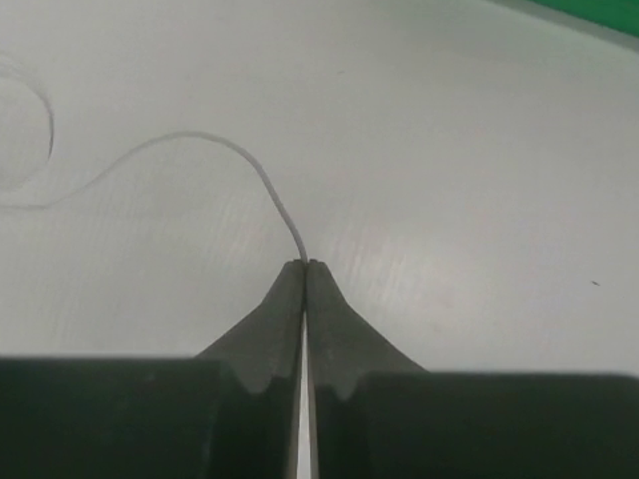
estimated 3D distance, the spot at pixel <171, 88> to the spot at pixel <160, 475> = 32.9 cm
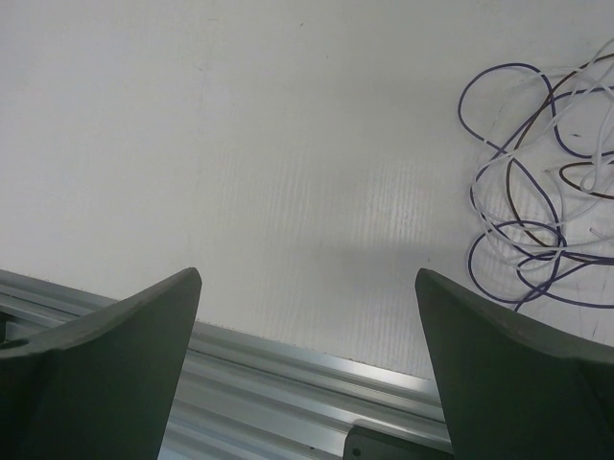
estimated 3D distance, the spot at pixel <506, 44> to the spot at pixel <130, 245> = 35.3 cm
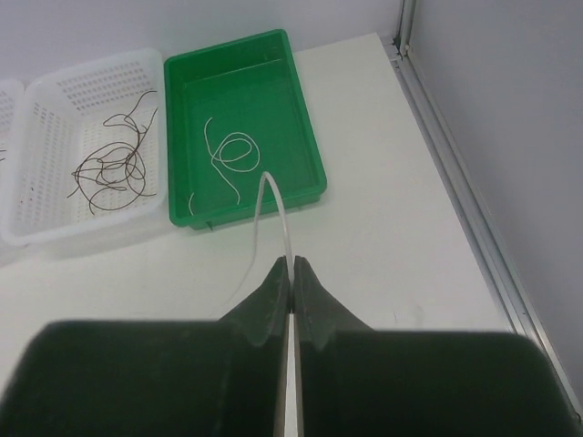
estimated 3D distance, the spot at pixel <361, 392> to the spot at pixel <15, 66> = 86.8 cm
